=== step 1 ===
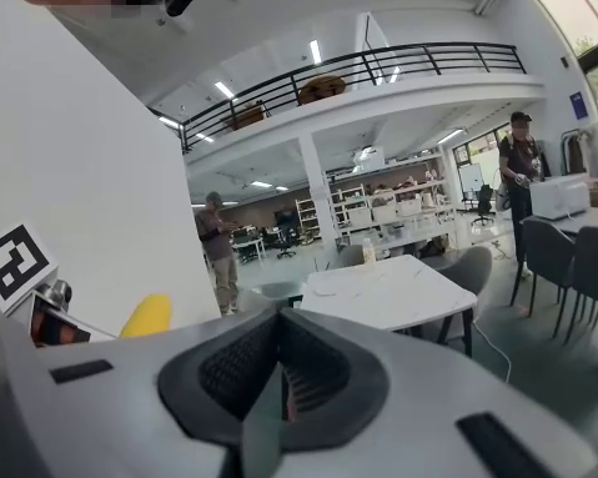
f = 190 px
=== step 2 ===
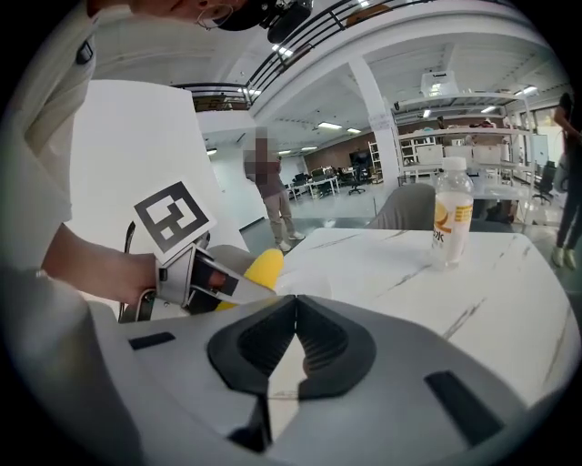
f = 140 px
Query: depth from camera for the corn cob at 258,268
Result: It's roughly 0.19m from the lens.
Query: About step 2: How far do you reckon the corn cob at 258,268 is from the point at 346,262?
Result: 0.21m
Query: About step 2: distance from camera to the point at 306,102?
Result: The depth is 2.42m.
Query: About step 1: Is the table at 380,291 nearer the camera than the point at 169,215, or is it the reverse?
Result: Should be the table at 380,291.
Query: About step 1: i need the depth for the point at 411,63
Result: Estimated at 2.19m.
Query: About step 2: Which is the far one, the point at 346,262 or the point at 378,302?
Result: The farther one is the point at 346,262.
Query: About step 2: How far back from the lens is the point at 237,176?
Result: 3.79m from the camera.
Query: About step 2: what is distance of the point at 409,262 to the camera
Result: It's 0.23m away.
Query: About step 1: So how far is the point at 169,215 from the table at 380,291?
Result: Estimated: 1.35m.
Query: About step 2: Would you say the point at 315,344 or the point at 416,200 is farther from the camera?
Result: I think the point at 416,200.
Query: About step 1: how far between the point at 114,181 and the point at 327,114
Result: Looks like 2.85m.
